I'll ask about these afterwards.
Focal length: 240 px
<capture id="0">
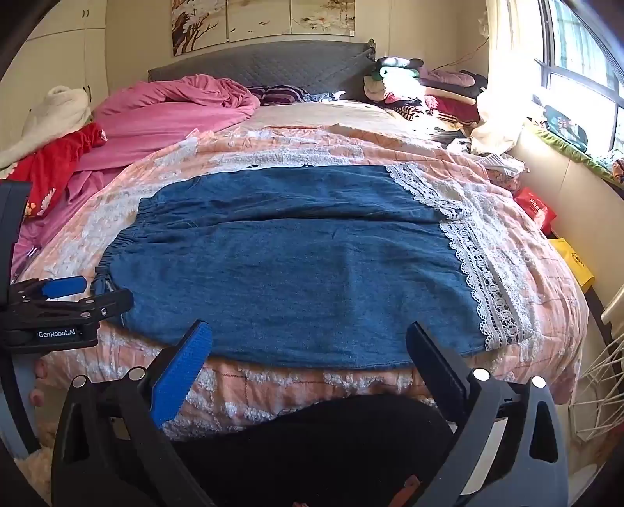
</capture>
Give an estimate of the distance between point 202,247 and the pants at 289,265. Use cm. Approximately 10.5 centimetres.
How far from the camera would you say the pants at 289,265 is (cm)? Approximately 23.9 centimetres.
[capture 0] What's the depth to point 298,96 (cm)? Approximately 156.4 centimetres.
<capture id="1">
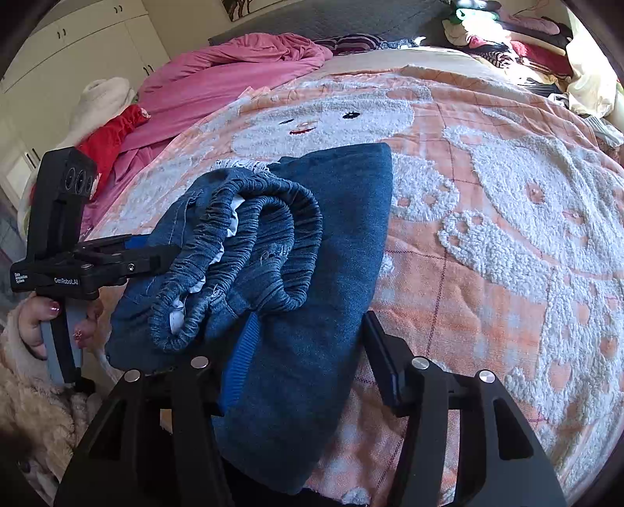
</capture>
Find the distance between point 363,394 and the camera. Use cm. Approximately 10.2 centimetres.
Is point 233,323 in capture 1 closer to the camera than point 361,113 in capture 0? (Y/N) Y.
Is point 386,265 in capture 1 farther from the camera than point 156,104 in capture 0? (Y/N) N.
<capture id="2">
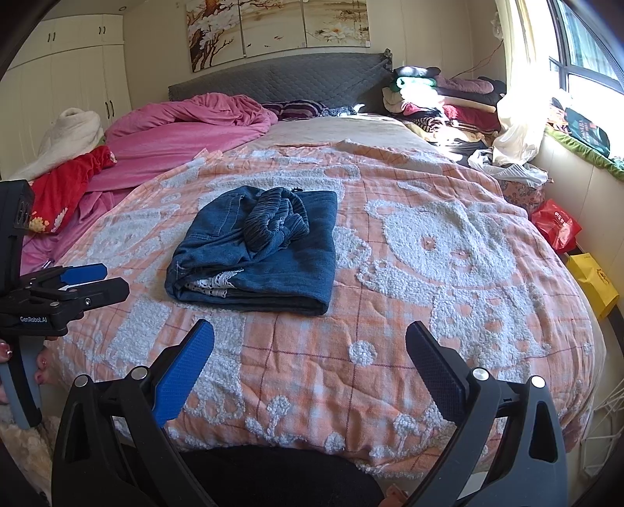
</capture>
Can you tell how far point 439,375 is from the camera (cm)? Approximately 7.1 centimetres.
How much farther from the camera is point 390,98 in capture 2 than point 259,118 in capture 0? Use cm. 54.6 centimetres.
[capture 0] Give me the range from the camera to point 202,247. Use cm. Approximately 25.4 centimetres.
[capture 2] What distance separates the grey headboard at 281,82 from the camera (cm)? Approximately 168.2 centimetres.
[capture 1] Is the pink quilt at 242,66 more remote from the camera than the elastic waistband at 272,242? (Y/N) Y.
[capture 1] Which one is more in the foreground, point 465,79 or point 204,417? Point 204,417.
